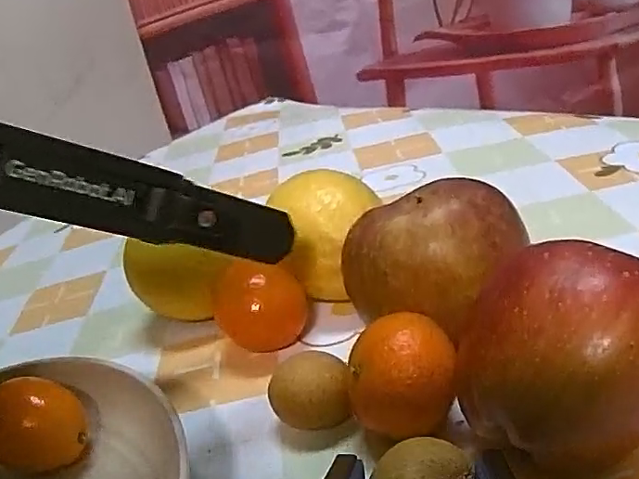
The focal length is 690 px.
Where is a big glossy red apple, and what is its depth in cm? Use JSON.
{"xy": [577, 359], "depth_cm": 15.9}
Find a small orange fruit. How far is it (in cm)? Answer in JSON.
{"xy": [35, 426], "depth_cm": 21.0}
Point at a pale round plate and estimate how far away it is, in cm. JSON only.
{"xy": [134, 463], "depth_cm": 21.7}
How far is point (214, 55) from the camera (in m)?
0.851
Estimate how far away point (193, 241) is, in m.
0.196
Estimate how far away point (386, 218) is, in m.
0.230
